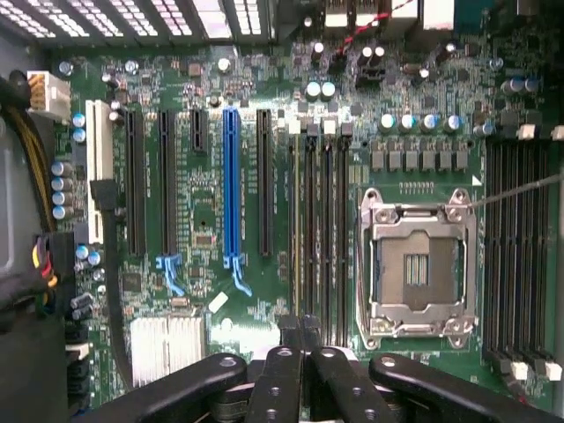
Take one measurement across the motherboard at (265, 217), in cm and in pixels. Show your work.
Actual size ~ 31.8 cm
Opposite edges: (59, 225), (555, 207)
Size in pixels = sqrt((555 - 59)**2 + (225 - 207)**2) = 496 px
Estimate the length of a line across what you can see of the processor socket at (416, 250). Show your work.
Actual size ~ 8.2 cm
Opposite edges: (416, 204), (416, 336)
Size in pixels = 336 - 204 = 132 px
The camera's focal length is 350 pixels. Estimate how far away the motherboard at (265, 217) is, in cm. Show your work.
Depth = focal length * actual size / size in pixels = 350 * 31.8 / 496 = 22.4 cm
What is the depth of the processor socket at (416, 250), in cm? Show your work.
Depth = focal length * actual size / size in pixels = 350 * 8.2 / 132 = 21.7 cm
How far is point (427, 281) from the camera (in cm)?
21.8
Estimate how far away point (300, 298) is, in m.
0.218
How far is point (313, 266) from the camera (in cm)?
21.9
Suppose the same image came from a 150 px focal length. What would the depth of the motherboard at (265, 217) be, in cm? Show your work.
Depth = focal length * actual size / size in pixels = 150 * 31.8 / 496 = 9.6 cm
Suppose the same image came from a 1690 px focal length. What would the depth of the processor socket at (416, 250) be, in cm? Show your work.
Depth = focal length * actual size / size in pixels = 1690 * 8.2 / 132 = 105.0 cm
